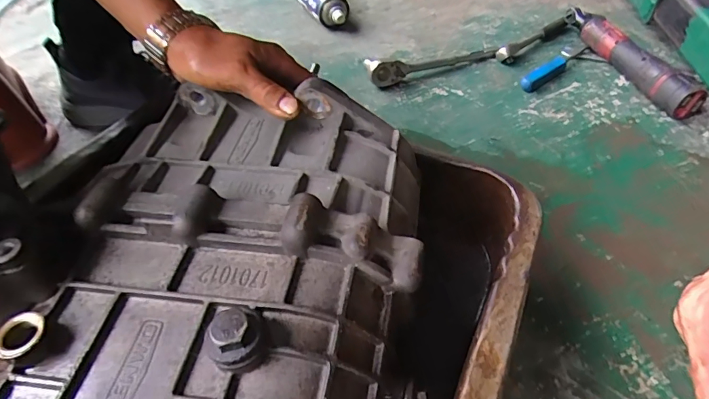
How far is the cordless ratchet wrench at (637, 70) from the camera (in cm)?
72.4
